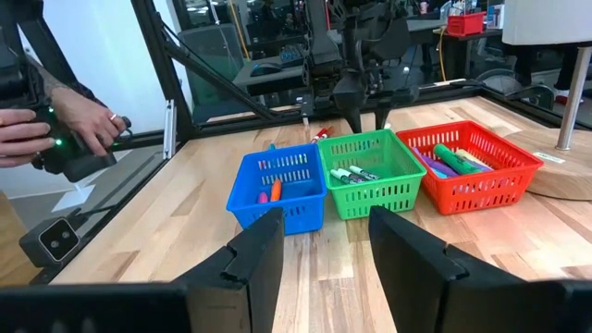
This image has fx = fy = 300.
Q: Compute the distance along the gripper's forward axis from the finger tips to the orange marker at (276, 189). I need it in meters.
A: 0.299
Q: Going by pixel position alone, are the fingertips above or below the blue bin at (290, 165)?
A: below
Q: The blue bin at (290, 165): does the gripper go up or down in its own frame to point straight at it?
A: down
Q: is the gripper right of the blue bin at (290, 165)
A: yes
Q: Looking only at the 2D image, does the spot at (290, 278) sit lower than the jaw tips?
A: yes
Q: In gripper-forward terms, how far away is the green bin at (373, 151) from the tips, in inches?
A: 13.1
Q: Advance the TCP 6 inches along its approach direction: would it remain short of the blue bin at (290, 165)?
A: yes
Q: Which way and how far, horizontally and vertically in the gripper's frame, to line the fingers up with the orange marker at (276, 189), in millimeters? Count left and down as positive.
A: [+42, +126]
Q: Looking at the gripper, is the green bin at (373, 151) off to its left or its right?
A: right
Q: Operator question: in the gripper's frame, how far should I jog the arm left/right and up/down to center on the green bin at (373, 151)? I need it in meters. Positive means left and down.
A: [-0.101, +0.080]
